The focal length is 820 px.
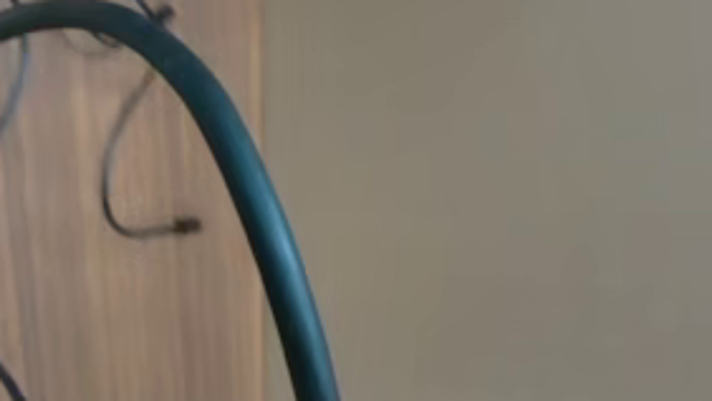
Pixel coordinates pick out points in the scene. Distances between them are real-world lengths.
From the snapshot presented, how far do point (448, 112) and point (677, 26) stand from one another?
16.7 cm

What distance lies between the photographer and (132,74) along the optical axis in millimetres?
579

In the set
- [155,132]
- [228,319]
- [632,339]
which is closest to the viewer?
[632,339]

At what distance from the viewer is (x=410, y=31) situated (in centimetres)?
62.9

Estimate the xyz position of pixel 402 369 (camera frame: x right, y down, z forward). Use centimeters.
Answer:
(3.7, 13.4, 64.0)

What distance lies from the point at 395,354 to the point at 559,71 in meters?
0.25

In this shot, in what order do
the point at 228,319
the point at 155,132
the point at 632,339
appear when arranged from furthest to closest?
the point at 228,319 > the point at 155,132 > the point at 632,339

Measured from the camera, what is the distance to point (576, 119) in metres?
0.57

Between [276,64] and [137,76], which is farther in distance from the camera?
[276,64]

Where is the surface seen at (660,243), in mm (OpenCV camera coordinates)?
(200, 29, 539)

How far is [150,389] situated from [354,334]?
6.60 inches

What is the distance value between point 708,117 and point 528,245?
0.476ft

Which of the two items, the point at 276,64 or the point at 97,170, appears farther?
the point at 276,64

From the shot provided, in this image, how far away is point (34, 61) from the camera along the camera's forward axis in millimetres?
509

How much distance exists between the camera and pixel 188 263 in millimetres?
627

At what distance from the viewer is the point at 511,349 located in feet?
1.95

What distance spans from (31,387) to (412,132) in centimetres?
32.4

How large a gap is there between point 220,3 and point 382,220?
215 millimetres

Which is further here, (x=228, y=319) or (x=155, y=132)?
(x=228, y=319)

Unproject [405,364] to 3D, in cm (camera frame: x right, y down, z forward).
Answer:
(3.9, 12.9, 63.9)

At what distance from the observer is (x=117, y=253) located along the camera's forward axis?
56.7 centimetres

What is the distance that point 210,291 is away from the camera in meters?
0.65

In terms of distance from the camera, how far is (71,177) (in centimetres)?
53.3
